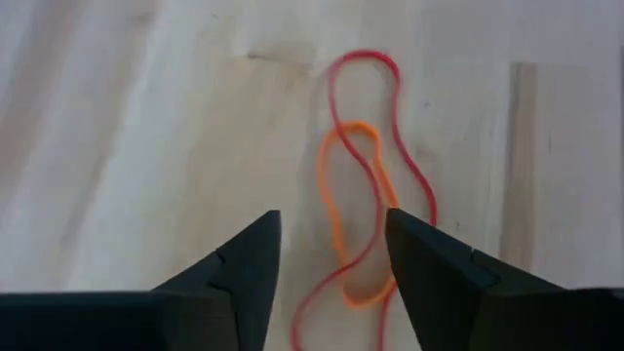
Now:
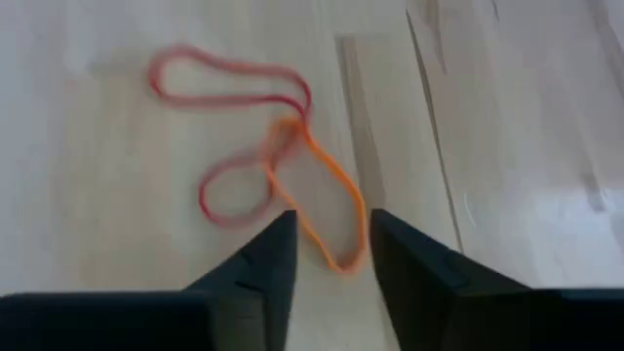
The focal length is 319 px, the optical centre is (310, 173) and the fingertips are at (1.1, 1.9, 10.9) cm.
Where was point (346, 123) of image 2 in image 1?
[500, 166]
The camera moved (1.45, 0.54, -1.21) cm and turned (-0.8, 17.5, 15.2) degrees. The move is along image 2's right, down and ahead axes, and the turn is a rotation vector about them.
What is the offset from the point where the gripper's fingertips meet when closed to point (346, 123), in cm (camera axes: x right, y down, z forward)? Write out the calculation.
Match in image 1: (500, 166)
Lens distortion: small
Corrected for the turn = (500, 166) rotated by (0.8, -17.5, -15.2) degrees = (379, 131)
Shift in x = 379 − 346 = 33 px
Pixels from centre = 379 − 310 = 69 px
Depth = (focal length × move right − pixels from centre × move ahead) / shift = (319 × 1.45 − 69 × (-1.21)) / 33 = (462.55 − (-83.49)) / 33 = 546.04 / 33 = 16.5 cm
Right of the camera = (x − centre x) × depth / focal length = (346 − 310) × 16.5 / 319 = 1.9 cm
Down from the camera = (y − centre y) × depth / focal length = (123 − 173) × 16.5 / 319 = -2.6 cm
From the fingertips = (right, down, depth) − fingertips = (1.9, -2.6, 16.5) − (1.1, 1.9, 10.9) = (0.8, -4.5, 5.6) cm
Between the fingers? no
